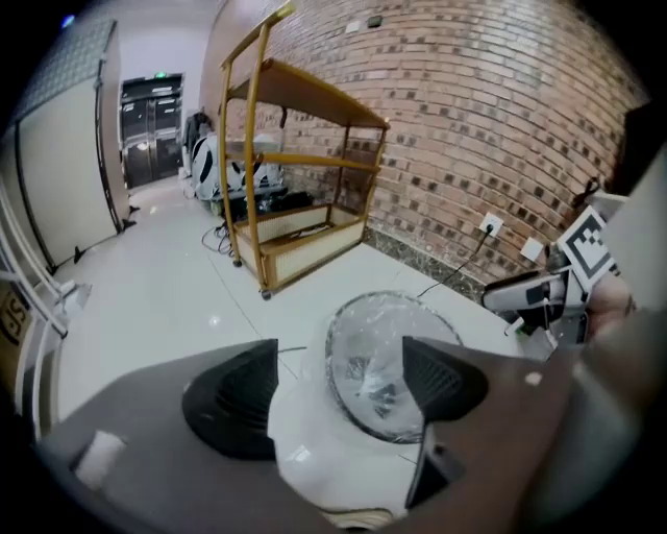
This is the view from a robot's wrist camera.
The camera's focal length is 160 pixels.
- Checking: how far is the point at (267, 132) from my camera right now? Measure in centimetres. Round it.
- About 116cm.
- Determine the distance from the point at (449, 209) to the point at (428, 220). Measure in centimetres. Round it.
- About 12cm.
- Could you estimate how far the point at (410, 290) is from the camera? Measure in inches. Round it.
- About 28in.
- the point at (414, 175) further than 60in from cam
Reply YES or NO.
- NO.
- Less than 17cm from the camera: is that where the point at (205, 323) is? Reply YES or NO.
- NO.
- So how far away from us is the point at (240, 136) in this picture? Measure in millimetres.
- About 1449mm.
